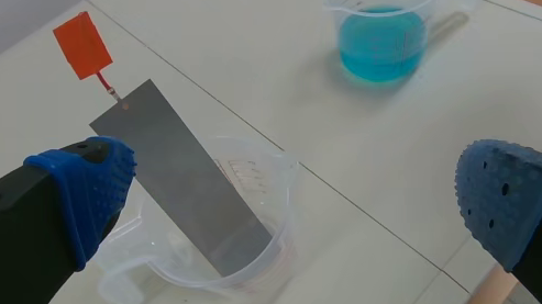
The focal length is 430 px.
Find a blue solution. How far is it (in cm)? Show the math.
Pixel: (382, 49)
Edge pixels: (340, 49), (423, 46)
Span in the image = √((423 - 340)² + (49 - 46)²) = 83 px
True span ≈ 6.9 cm
Distance = focal length × true span / span in the image = 430 × 6.9 / 83 = 35.7 cm
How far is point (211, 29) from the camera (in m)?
0.463
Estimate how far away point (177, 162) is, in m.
0.265
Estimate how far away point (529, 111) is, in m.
0.330
